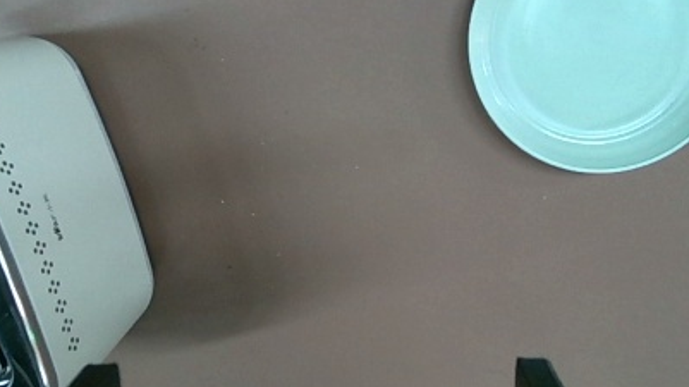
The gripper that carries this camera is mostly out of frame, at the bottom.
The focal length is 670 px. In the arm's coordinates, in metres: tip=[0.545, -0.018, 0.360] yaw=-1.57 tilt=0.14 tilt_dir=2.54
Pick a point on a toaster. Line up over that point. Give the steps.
Toaster: at (60, 176)
Going straight down, the gripper lands at: (387, 108)
Offset right in the image ≈ -0.216 m
Offset up in the image ≈ -0.025 m
Image right, in the arm's axes = (cos(yaw), sin(yaw)) = (cos(-1.57), sin(-1.57)) = (0.001, -1.000)
Image up, in the arm's axes = (-sin(yaw), cos(yaw)) = (1.000, 0.001)
Move = offset right * image right + offset up * image up = -0.216 * (0.001, -1.000) + (-0.025) * (1.000, 0.001) = (-0.025, 0.216) m
Target = tip + move = (0.545, -0.018) + (-0.025, 0.216) = (0.520, 0.198) m
Length of the move = sqrt((-0.025)^2 + 0.216^2) = 0.217 m
Lined up to begin with (within 0.02 m)? 0.217 >= 0.02, so no
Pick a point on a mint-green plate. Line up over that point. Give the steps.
Mint-green plate: at (609, 36)
Going straight down, the gripper lands at: (387, 108)
Offset right in the image ≈ 0.167 m
Offset up in the image ≈ 0.054 m
Image right, in the arm's axes = (cos(yaw), sin(yaw)) = (cos(-1.57), sin(-1.57)) = (0.001, -1.000)
Image up, in the arm's axes = (-sin(yaw), cos(yaw)) = (1.000, 0.001)
Move = offset right * image right + offset up * image up = 0.167 * (0.001, -1.000) + 0.054 * (1.000, 0.001) = (0.054, -0.167) m
Target = tip + move = (0.545, -0.018) + (0.054, -0.167) = (0.599, -0.185) m
Length of the move = sqrt(0.054^2 + (-0.167)^2) = 0.176 m
Lined up to begin with (within 0.02 m)? 0.176 >= 0.02, so no
